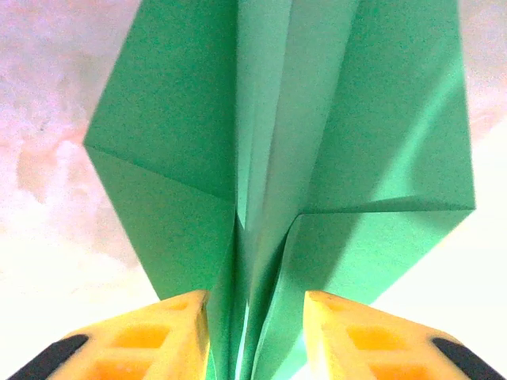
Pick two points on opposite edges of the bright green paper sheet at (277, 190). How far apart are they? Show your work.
Real size ≈ 13.8 cm
Edge pixels: (106, 190), (472, 190)
Size in pixels = 472 - 106 = 366 px
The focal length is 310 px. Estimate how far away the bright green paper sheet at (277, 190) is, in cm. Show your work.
Depth = focal length × real size / size in pixels = 310 × 13.8 / 366 = 11.7 cm
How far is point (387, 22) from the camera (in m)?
0.110
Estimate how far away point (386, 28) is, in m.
0.110
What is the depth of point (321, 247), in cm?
11.2
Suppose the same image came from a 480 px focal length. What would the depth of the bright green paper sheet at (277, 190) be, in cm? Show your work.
Depth = focal length × real size / size in pixels = 480 × 13.8 / 366 = 18.1 cm
